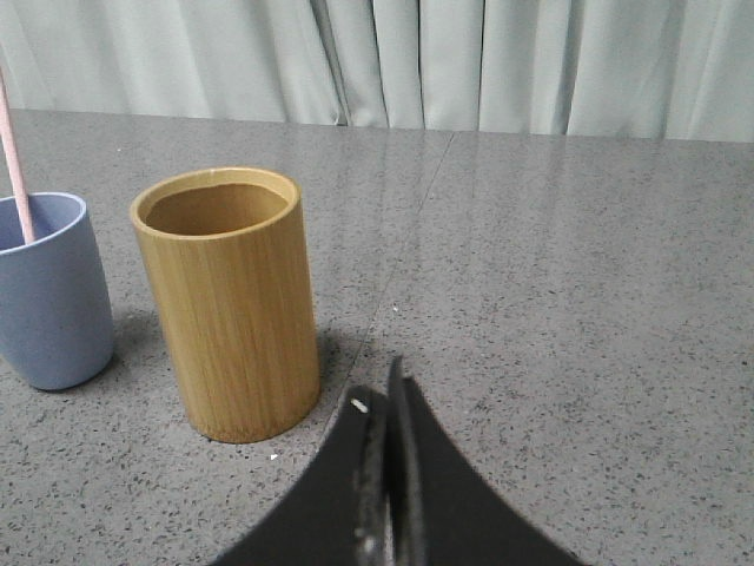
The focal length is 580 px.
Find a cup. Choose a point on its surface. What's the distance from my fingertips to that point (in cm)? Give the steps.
Where the fingertips would meet: at (388, 428), depth ≈ 11.7 cm
Cup: at (47, 296), depth ≈ 32.4 cm
Ahead = object depth − fingertip depth = 32.4 − 11.7 = 20.7 cm
Right of the fingertips ≈ -18.3 cm
Down from the fingertips ≈ -1.7 cm
Straight-line distance = √(ahead² + right² + down²) = √(20.7² + (-18.3)² + (-1.7)²) = 27.7 cm
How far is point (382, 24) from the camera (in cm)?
70.8
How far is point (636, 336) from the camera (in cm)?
38.7
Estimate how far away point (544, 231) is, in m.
0.515
